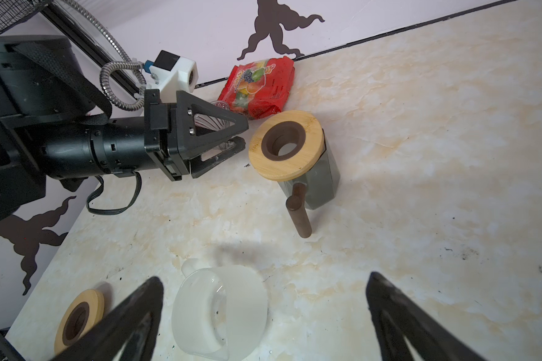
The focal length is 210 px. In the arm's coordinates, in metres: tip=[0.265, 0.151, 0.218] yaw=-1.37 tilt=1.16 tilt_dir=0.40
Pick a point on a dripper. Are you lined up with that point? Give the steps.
Dripper: pixel (306, 152)
Where the gripper would land if it went straight down: (334, 315)
Offset right in the picture ≈ 0.016 m (as if seen from straight overhead; perspective puts the point's pixel left of the landing spot)
Offset up in the picture ≈ 0.143 m
Picture right, in the arm's axes = (cos(yaw), sin(yaw)) = (cos(-1.37), sin(-1.37)) = (0.199, -0.980)
Picture up, in the arm's axes = (-sin(yaw), cos(yaw)) = (0.980, 0.199)
Move = offset right × picture right + offset up × picture up = 0.016 × (0.199, -0.980) + 0.143 × (0.980, 0.199) = (0.143, 0.013) m
New position = tip + move = (0.265, 0.151) + (0.143, 0.013) = (0.408, 0.164) m
Distance to move = √(0.143² + 0.013²) = 0.144 m
Lined up (within 0.02 m)? 0.144 ≥ 0.02, so no
